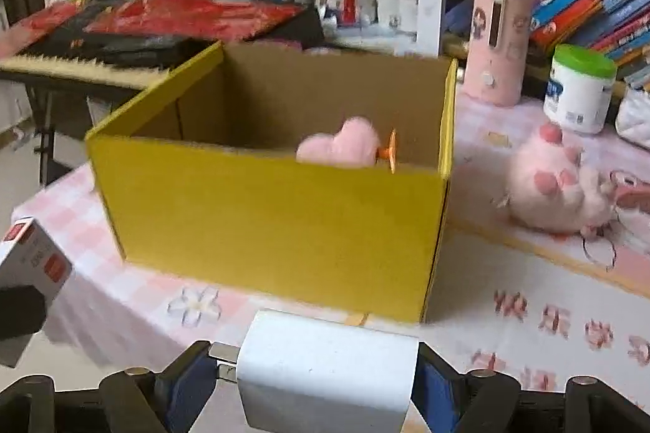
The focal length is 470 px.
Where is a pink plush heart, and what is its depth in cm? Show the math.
Position in the image: (340, 142)
Opposite edges: (305, 138), (379, 143)
Span in the image = sqrt((379 - 305)**2 + (143 - 138)**2) = 74 px
Actual span ~ 6.7 cm
Distance from the camera = focal length * actual span / span in the image = 470 * 6.7 / 74 = 42.6 cm
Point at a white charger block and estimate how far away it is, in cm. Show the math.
Position in the image: (327, 380)
Opposite edges: (235, 367), (409, 399)
Span in the image = sqrt((409 - 235)**2 + (399 - 367)**2) = 177 px
Actual span ~ 4.6 cm
Distance from the camera = focal length * actual span / span in the image = 470 * 4.6 / 177 = 12.2 cm
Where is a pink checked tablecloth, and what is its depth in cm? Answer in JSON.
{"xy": [606, 324], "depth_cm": 29.8}
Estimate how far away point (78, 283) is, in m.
0.38
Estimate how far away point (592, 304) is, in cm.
31.5
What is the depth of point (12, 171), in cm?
202.1
